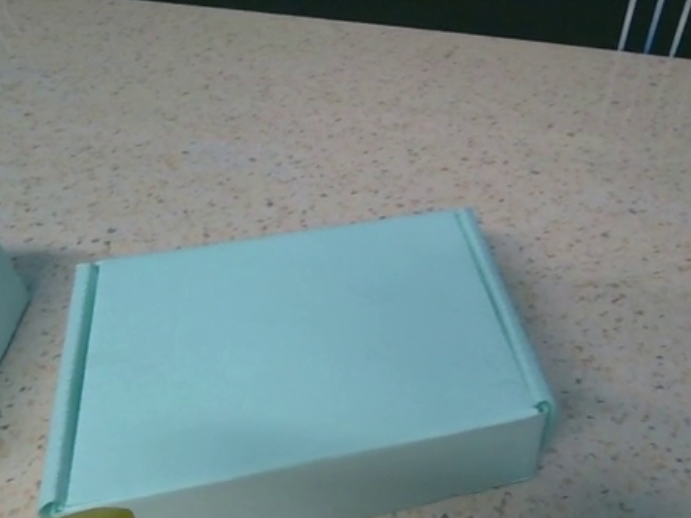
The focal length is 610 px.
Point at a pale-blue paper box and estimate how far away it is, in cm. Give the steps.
Position in the image: (291, 377)
Opposite edges: (52, 419), (531, 349)
Apparent span = √((531 - 52)² + (419 - 349)²) = 484 px
True span ≈ 15.2 cm
Distance from the camera = focal length × true span / apparent span = 610 × 15.2 / 484 = 19.2 cm
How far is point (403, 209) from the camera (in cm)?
31.8
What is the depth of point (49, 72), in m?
0.399
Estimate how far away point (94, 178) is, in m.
0.328
